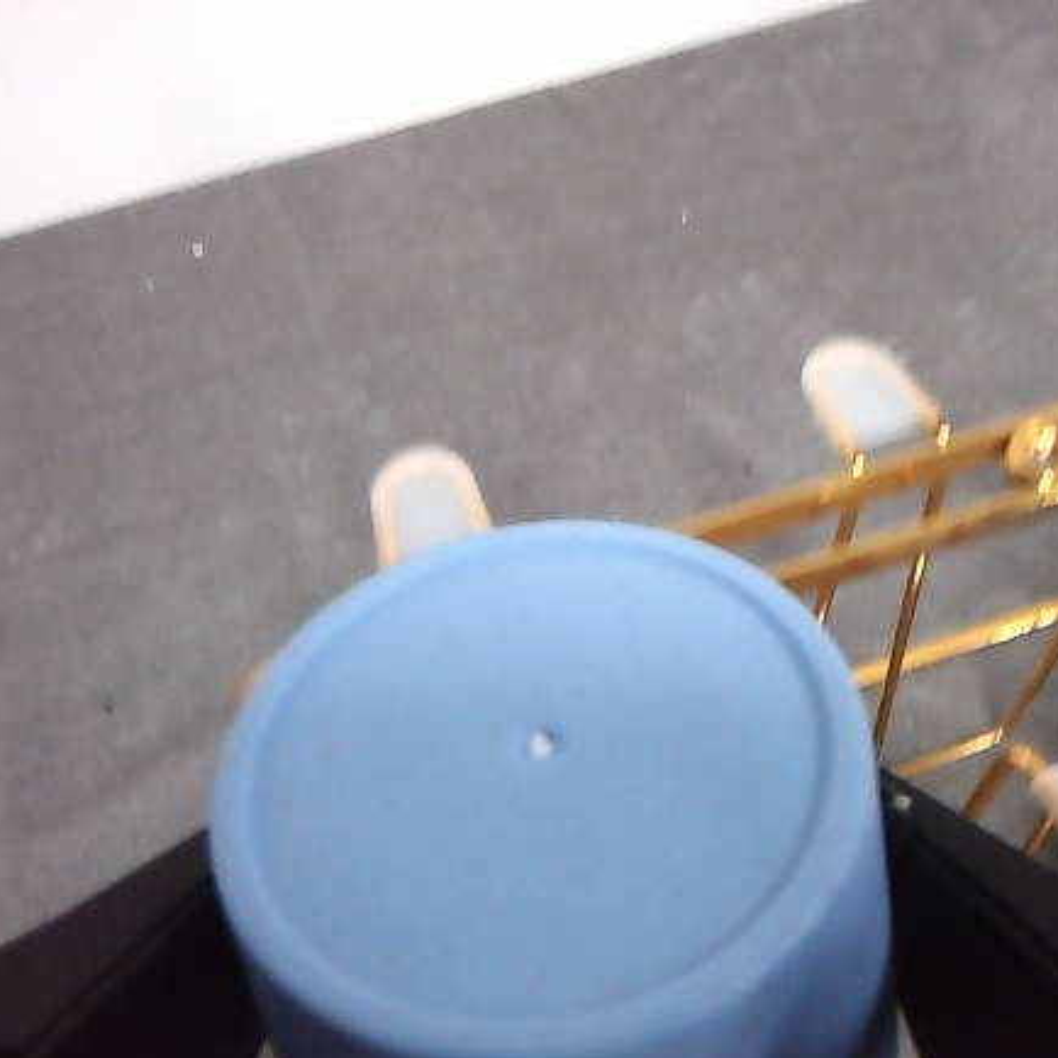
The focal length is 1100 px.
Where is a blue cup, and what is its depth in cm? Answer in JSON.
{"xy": [552, 854], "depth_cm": 8.5}
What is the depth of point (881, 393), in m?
0.20
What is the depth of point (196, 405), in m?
0.44
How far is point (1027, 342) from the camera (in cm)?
43.4
